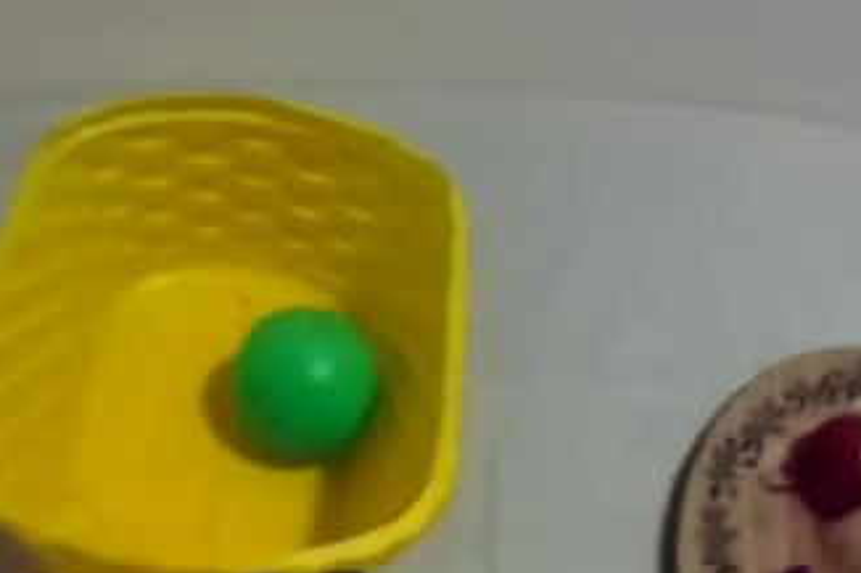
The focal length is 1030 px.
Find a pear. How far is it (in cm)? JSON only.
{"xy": [305, 381], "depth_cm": 45.1}
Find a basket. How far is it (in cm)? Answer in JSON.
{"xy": [1, 394], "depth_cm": 40.6}
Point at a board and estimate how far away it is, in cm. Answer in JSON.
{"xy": [738, 550], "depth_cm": 46.6}
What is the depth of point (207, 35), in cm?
60.9
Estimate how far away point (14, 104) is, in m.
0.630
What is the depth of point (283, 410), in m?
0.454
